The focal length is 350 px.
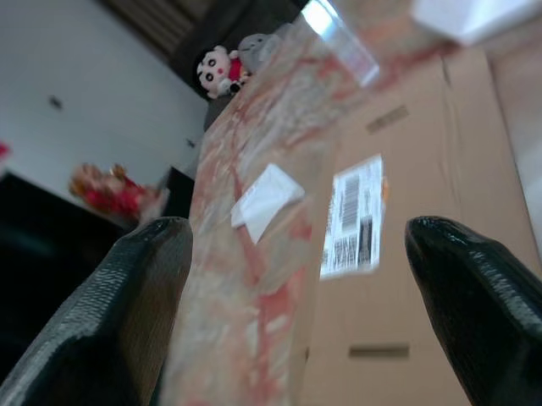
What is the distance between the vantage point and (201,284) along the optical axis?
0.446 metres

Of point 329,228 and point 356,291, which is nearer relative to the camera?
point 356,291

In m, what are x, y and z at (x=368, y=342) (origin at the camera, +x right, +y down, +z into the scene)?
(0.058, 0.085, 0.207)

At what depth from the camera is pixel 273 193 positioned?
411mm

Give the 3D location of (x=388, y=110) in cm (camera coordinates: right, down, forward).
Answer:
(11.0, -8.9, 32.5)

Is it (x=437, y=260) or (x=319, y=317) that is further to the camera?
(x=319, y=317)

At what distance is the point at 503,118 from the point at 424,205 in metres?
0.074

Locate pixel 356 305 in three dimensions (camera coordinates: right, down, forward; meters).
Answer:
(0.056, 0.069, 0.231)

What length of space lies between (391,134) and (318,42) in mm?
376

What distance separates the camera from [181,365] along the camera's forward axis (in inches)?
14.74

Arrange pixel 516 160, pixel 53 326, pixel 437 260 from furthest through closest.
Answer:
pixel 516 160 > pixel 437 260 > pixel 53 326

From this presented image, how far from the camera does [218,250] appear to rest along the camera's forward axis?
1.508 ft

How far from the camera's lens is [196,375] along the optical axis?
34.1 cm

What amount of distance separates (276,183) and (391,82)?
170mm

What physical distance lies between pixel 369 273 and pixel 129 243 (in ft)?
0.631

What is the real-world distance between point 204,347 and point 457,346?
1.070 feet

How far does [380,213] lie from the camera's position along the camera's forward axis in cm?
25.8

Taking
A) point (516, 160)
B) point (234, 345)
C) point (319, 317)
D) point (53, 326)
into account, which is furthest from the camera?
point (234, 345)

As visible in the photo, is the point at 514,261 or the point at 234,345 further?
the point at 234,345

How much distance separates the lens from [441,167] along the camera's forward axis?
0.239 meters

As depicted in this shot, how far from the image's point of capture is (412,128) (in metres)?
0.284

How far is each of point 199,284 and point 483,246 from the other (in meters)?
0.415

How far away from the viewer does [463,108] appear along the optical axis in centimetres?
25.1
